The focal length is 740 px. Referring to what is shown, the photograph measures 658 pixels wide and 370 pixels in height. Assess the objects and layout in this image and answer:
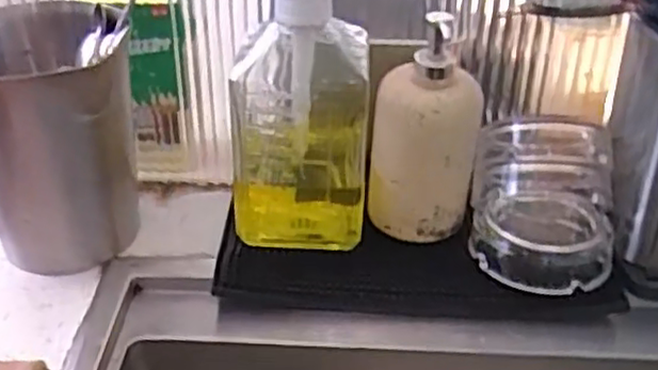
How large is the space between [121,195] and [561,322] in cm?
33.9

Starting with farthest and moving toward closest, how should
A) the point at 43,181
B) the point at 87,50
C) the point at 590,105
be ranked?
the point at 590,105
the point at 87,50
the point at 43,181

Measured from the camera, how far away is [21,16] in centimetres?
55.6

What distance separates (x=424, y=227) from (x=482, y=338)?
0.094 metres

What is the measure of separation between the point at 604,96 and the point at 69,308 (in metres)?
0.457

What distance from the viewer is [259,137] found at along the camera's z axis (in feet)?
1.762

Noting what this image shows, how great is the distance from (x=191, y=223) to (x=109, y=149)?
12.6cm

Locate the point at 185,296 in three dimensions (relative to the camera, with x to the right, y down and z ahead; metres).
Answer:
(-0.111, 0.086, 0.566)

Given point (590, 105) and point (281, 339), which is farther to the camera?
point (590, 105)

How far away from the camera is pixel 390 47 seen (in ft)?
1.978

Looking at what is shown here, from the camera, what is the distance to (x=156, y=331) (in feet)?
1.752

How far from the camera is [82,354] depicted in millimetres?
501

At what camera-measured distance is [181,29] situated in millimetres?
619

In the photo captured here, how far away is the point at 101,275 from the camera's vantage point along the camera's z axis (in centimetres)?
57.3

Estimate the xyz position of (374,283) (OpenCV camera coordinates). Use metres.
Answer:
(0.034, 0.074, 0.570)

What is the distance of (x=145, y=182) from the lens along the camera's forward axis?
2.188ft

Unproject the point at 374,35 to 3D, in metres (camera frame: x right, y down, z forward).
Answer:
(0.038, -0.123, 0.608)

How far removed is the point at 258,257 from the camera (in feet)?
1.931

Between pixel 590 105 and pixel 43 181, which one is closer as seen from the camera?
pixel 43 181

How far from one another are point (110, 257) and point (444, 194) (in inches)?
10.51

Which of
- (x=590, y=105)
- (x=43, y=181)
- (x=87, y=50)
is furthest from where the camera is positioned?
(x=590, y=105)

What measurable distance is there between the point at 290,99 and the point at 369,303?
16.6 centimetres

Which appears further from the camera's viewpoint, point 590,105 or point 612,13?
point 590,105
